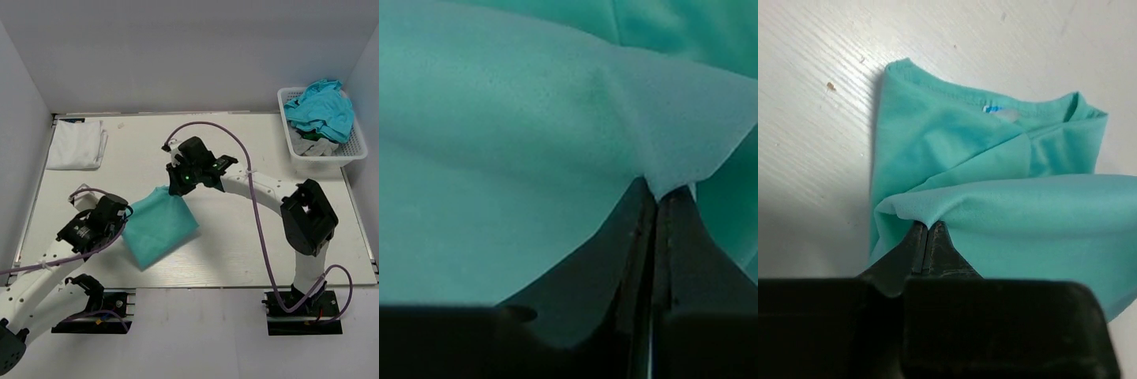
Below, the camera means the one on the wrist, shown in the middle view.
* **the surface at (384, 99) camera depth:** 16.9 cm.
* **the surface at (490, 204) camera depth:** 18.0 cm.
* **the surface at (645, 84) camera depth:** 13.7 cm.
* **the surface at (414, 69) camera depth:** 16.2 cm.
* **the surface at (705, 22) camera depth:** 22.4 cm.
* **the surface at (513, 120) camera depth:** 15.2 cm.
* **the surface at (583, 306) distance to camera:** 8.1 cm.
